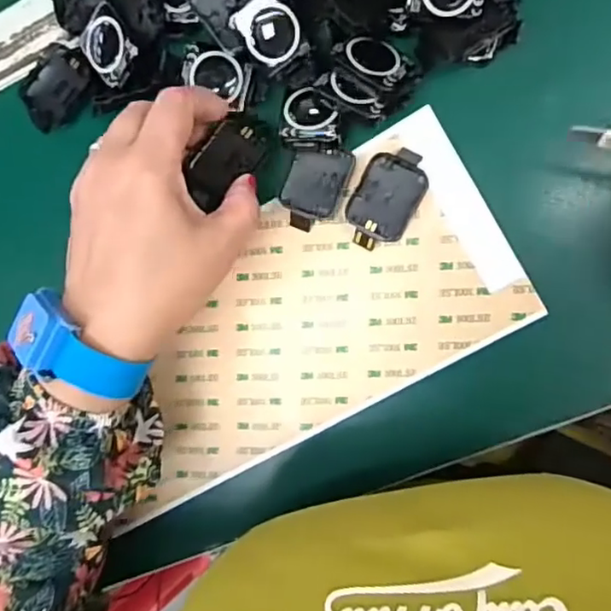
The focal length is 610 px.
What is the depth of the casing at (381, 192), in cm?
31.9
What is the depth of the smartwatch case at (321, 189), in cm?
32.7
